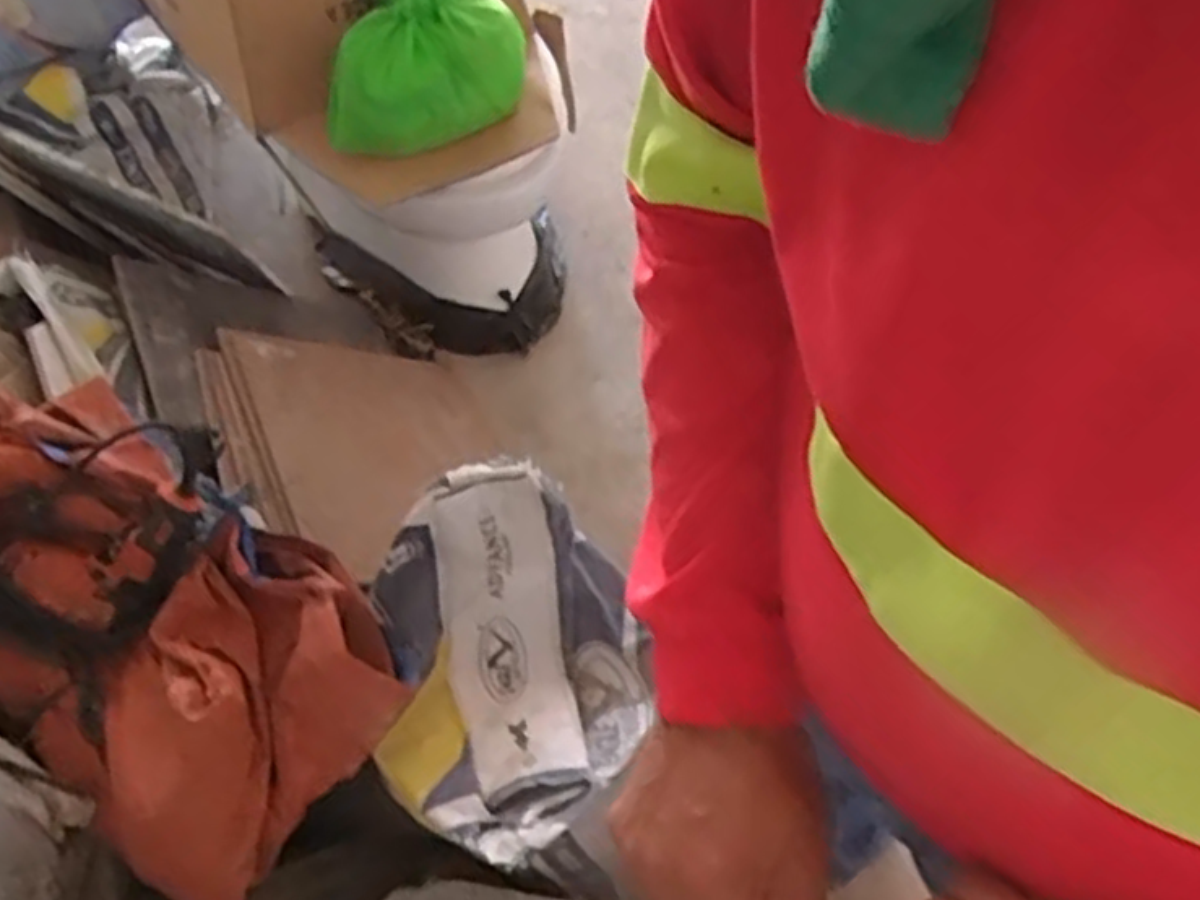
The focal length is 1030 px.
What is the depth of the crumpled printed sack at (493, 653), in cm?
105.9
